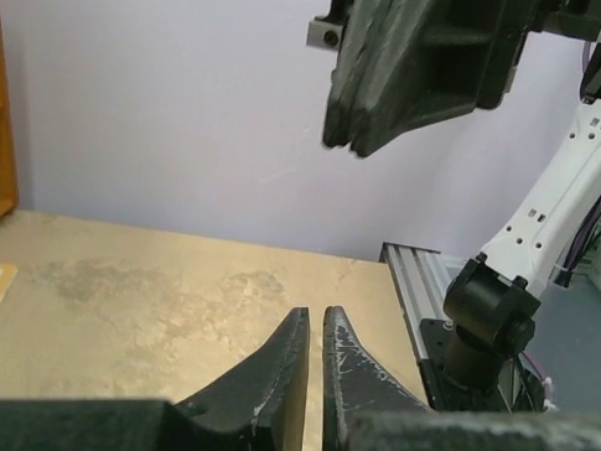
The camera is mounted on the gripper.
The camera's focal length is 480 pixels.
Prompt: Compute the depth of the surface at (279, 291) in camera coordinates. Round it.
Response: It's about 64 cm away.

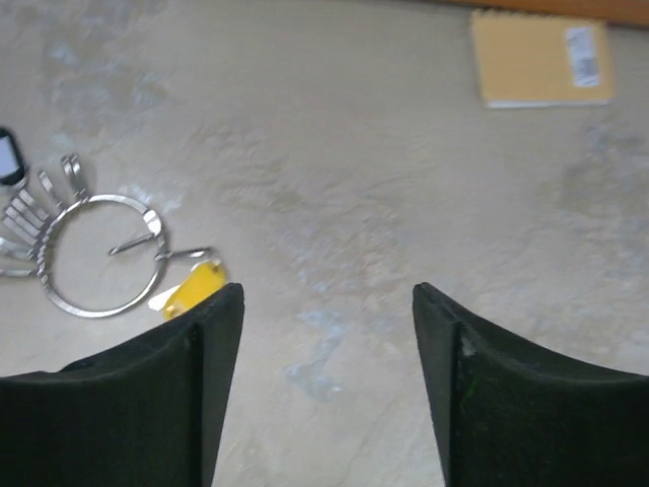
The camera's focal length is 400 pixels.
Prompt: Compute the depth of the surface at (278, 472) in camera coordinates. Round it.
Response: It's about 25 cm away.

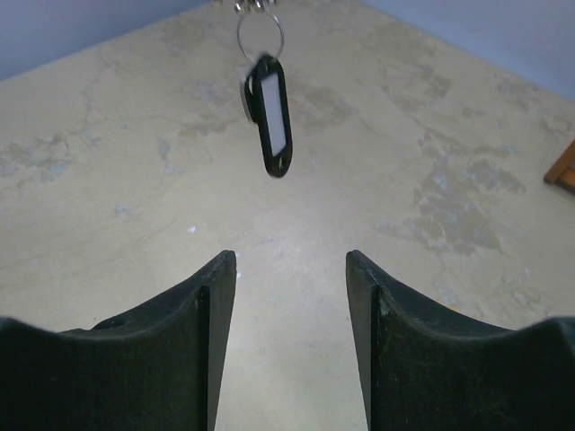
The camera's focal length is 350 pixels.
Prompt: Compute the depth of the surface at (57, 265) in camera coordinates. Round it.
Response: It's about 33 cm away.

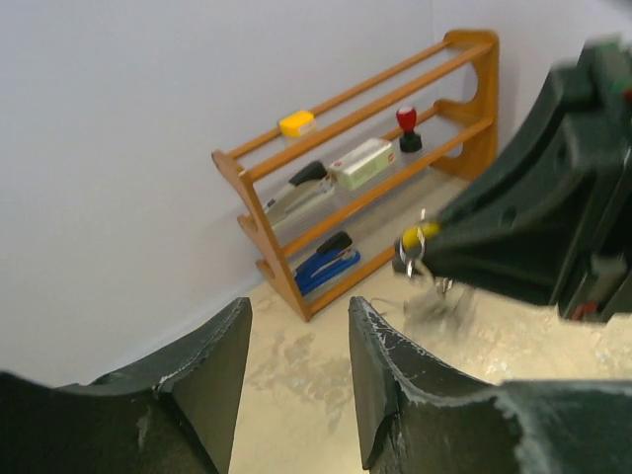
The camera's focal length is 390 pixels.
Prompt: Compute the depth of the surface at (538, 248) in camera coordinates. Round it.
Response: It's about 17 cm away.

